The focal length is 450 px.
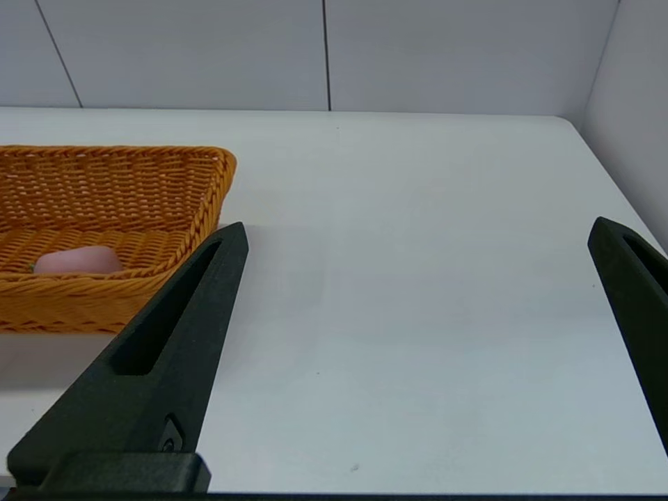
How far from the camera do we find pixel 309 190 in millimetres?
541

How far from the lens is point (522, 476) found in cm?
28.2

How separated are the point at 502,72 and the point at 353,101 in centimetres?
22.5

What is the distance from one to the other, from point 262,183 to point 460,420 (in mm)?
361

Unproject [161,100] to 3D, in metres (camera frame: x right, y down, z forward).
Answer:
(-0.277, -0.240, 0.714)

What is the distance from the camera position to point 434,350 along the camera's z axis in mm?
363

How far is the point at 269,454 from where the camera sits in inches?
11.68

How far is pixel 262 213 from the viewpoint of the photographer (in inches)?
19.96

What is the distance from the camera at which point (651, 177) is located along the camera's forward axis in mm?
520

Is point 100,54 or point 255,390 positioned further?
point 100,54

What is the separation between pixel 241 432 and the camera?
309 millimetres

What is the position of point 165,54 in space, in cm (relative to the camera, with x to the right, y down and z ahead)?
(-25.2, -29.4, 66.5)

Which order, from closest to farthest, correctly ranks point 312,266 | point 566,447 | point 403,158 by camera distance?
point 566,447 → point 312,266 → point 403,158

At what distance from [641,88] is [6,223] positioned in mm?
771

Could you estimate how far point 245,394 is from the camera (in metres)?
0.332

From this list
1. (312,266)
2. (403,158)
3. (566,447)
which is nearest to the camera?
(566,447)

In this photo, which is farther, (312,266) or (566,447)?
(312,266)

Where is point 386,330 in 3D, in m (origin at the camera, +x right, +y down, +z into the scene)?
(0.044, 0.067, 0.379)

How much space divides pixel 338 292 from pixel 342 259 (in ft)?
0.151

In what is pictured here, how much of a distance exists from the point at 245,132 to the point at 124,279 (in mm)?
374

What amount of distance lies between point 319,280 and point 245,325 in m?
0.082

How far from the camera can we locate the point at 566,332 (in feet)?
1.227

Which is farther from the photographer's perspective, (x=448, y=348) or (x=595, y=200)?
(x=595, y=200)
